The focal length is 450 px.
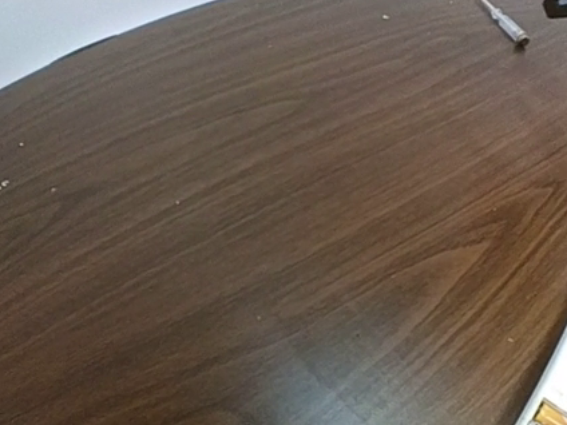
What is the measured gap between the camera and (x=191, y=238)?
0.277m

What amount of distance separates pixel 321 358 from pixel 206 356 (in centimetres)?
6.1

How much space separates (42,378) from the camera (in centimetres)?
22.1

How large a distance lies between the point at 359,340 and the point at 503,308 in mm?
87

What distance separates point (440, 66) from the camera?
1.286 feet

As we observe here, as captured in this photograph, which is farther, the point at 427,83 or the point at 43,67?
the point at 43,67

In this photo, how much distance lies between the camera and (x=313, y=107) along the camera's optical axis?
35.4cm

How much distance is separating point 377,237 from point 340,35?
0.255m

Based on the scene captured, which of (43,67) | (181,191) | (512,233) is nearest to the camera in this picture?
(512,233)

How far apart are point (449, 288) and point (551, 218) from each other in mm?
100

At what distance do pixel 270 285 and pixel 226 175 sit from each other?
0.094 m

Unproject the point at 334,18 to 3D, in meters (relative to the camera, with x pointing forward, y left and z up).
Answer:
(0.459, -0.053, 0.213)

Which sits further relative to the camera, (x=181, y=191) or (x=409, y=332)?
(x=181, y=191)

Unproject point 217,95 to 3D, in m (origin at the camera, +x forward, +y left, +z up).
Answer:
(0.375, 0.057, 0.100)

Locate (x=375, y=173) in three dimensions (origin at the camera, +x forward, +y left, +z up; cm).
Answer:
(30.4, -6.3, 2.7)

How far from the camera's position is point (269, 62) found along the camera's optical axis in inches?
15.90

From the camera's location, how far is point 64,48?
18.52 inches

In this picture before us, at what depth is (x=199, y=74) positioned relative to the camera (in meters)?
0.399

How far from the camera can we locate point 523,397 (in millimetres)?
196

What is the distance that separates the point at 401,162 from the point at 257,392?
186 millimetres

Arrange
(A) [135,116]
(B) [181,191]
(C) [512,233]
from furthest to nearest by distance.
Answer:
(A) [135,116] → (B) [181,191] → (C) [512,233]

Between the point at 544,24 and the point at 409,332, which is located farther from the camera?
the point at 544,24

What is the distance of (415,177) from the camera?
30.0 centimetres
